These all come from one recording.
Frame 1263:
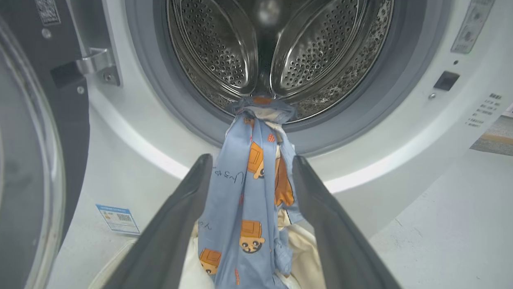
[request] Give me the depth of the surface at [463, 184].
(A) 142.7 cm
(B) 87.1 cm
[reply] (B)
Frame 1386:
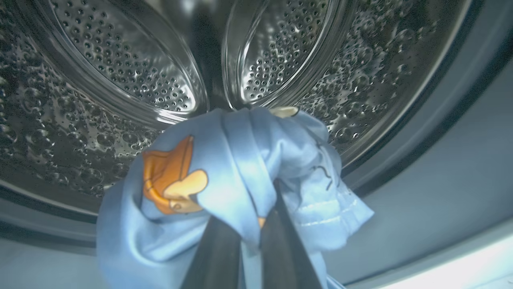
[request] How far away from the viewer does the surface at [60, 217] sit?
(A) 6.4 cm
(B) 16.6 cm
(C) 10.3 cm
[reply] (B)
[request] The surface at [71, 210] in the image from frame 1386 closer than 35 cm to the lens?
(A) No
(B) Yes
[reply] (B)
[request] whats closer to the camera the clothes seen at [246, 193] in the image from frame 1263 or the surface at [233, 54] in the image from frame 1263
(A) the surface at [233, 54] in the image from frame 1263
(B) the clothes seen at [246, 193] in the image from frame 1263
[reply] (B)
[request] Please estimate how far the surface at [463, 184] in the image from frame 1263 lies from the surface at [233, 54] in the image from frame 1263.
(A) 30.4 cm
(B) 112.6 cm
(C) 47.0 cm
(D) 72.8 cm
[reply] (B)
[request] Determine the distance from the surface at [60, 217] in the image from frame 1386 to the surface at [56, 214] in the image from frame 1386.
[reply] 0.3 cm
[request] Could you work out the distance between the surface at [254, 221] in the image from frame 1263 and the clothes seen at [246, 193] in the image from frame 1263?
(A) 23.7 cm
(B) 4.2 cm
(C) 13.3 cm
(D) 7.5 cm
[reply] (B)
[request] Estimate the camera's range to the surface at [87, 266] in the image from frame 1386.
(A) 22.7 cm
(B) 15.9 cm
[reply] (B)
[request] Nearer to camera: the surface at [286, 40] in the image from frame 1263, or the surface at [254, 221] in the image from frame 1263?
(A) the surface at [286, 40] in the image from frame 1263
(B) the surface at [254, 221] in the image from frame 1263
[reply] (B)
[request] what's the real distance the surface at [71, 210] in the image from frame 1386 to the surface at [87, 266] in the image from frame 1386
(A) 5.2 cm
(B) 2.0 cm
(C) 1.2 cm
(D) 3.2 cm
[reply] (A)
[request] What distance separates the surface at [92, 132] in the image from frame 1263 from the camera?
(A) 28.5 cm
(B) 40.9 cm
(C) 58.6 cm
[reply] (A)
